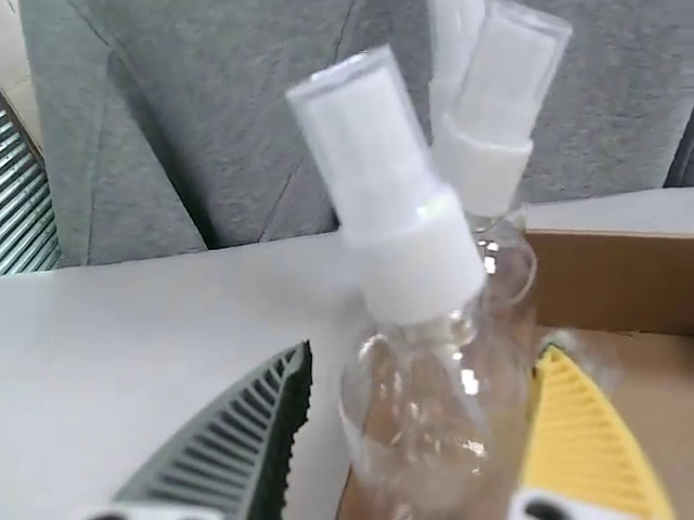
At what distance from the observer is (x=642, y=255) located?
228mm

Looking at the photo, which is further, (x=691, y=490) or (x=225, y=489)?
(x=691, y=490)

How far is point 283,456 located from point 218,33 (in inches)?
10.27

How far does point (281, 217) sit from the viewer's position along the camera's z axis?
36.7cm

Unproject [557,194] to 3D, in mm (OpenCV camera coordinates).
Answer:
(157, -51, 369)

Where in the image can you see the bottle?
[435, 412]

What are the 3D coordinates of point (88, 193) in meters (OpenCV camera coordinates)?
(-0.184, -0.048, 0.348)

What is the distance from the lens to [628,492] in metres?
0.073

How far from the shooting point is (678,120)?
1.101ft

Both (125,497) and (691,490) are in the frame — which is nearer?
(125,497)

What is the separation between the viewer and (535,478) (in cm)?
7.6

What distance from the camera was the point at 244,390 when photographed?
0.106 m

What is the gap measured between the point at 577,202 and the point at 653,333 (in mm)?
141

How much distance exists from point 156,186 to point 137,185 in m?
0.013

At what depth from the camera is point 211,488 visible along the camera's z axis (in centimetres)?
8.1

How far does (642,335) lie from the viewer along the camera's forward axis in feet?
0.835
